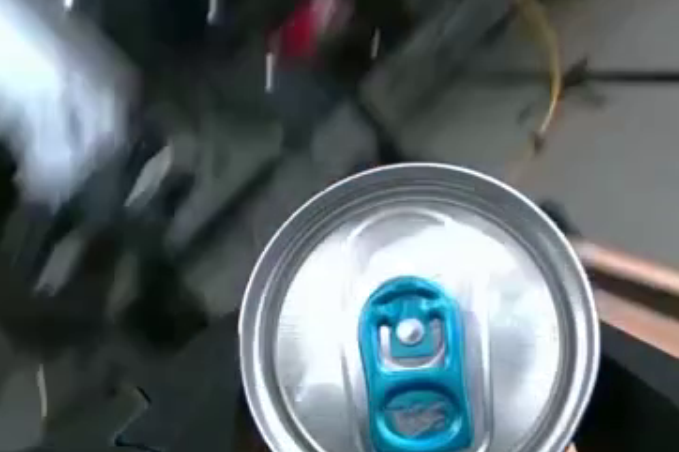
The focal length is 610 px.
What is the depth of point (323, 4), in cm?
254.8
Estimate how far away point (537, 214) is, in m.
0.089
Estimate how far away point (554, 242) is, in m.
0.089
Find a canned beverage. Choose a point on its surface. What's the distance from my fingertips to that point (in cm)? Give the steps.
Where the fingertips would meet: pixel (425, 331), depth: about 10.9 cm
Canned beverage: pixel (419, 323), depth: about 8.5 cm
Forward = object depth - fingertip depth = 8.5 - 10.9 = -2.4 cm
Right of the fingertips: about -0.3 cm
Down from the fingertips: about -0.5 cm
Total distance = sqrt(forward^2 + right^2 + down^2) = sqrt((-2.4)^2 + (-0.3)^2 + (-0.5)^2) = 2.5 cm
